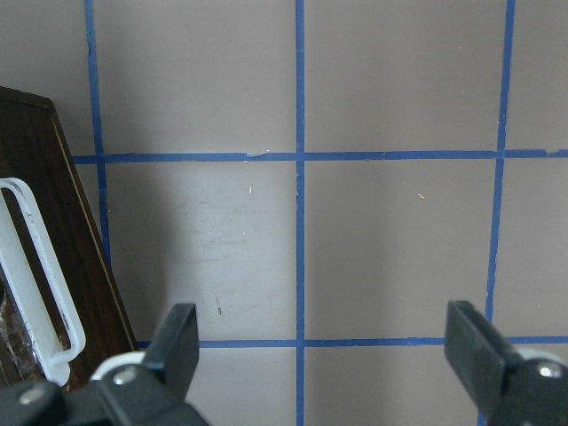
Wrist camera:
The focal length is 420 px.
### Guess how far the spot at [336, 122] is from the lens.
0.483 meters.

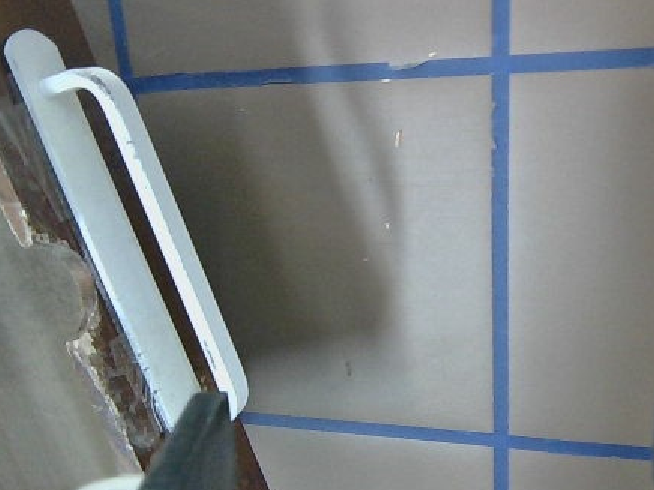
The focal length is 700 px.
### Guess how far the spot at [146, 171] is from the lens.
0.288 meters.

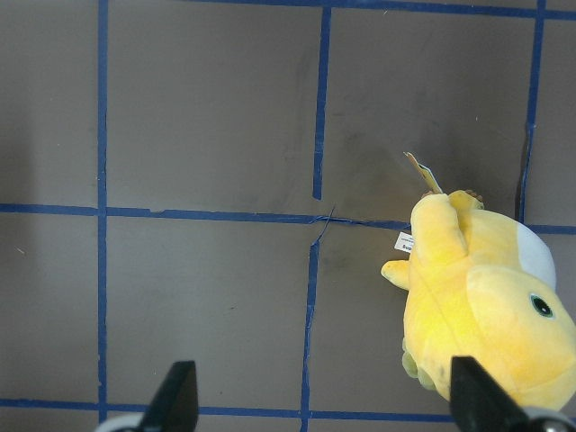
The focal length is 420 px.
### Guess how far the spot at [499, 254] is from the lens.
0.331 meters.

